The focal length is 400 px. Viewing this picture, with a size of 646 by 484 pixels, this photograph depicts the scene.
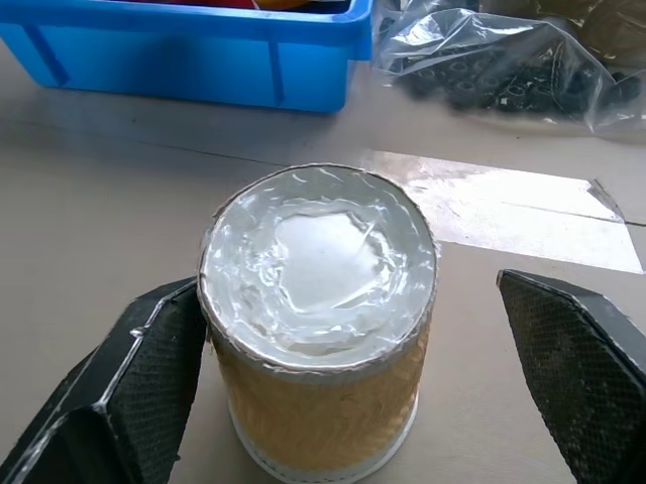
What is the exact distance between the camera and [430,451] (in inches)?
4.92

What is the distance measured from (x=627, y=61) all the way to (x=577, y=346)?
0.786 feet

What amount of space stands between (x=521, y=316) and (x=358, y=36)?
0.523 feet

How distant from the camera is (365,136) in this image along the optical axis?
23.2 centimetres

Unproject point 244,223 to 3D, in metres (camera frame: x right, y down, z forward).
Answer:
(-0.016, -0.004, 0.088)

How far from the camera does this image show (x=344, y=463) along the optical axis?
0.110 metres

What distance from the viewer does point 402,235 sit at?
0.087 metres

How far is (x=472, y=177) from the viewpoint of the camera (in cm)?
21.0

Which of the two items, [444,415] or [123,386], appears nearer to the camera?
[123,386]

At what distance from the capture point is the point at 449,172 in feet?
0.697

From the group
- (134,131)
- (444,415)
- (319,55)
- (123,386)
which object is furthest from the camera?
(134,131)

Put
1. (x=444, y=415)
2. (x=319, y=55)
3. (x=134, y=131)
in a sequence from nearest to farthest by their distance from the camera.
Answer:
(x=444, y=415) < (x=319, y=55) < (x=134, y=131)

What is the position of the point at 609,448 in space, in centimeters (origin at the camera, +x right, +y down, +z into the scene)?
(4.6, 3.3, 6.2)

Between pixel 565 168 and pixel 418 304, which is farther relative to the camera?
pixel 565 168

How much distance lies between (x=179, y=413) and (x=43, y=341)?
114mm

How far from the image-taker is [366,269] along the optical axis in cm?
8.3

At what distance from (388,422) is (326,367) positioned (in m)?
0.044

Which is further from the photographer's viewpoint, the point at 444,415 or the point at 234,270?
the point at 444,415

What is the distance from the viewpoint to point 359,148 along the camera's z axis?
22.5 centimetres

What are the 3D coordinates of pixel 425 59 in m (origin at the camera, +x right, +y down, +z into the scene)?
(0.062, -0.105, 0.229)

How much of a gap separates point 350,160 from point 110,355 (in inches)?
6.92

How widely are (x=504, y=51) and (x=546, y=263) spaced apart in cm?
13.0

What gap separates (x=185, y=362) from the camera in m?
0.083
